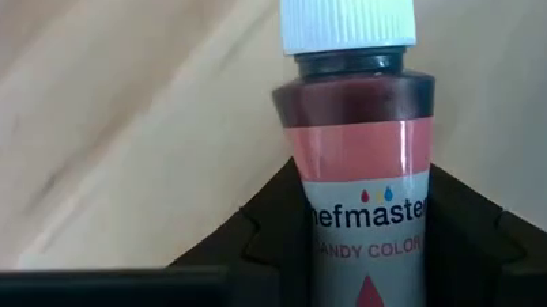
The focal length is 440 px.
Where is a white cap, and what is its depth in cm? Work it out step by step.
Pixel: (349, 7)
Edge pixels: (281, 15), (413, 6)
Size in the image = sqrt((413 - 281)^2 + (15 - 6)^2) = 132 px
True size ≈ 2.5 cm
Depth = focal length * true size / size in the image = 440 * 2.5 / 132 = 8.3 cm
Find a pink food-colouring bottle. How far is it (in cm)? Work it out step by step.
Pixel: (355, 106)
Edge pixels: (278, 107), (432, 107)
Size in the image = 432 - 278 = 154 px
True size ≈ 2.8 cm
Depth = focal length * true size / size in the image = 440 * 2.8 / 154 = 8.0 cm
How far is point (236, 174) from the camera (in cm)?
14.5
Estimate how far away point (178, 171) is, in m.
0.143
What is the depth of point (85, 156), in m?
0.142
